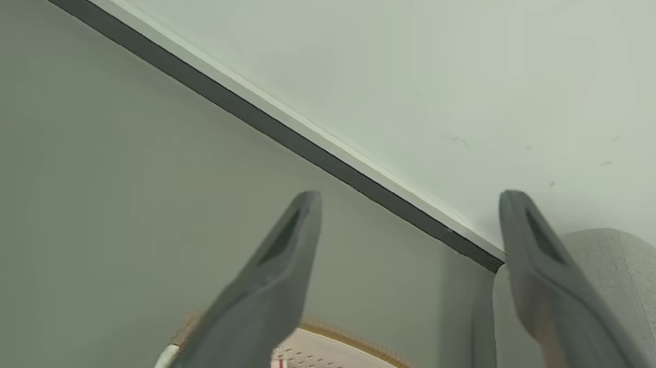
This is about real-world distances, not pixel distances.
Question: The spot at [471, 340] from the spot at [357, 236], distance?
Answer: Around 0.278 m.

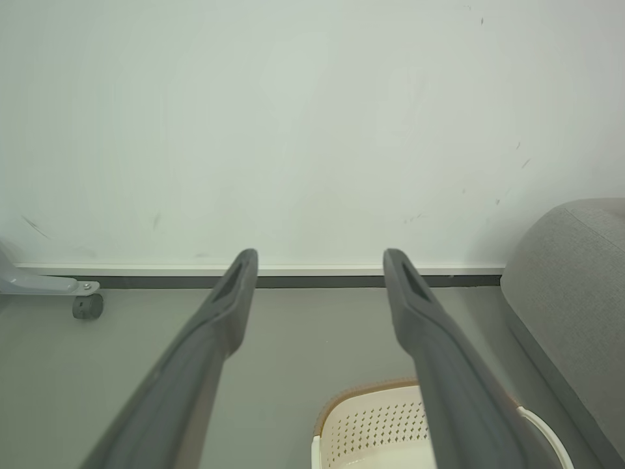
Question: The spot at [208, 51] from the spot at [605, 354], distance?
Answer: Around 0.789 m.

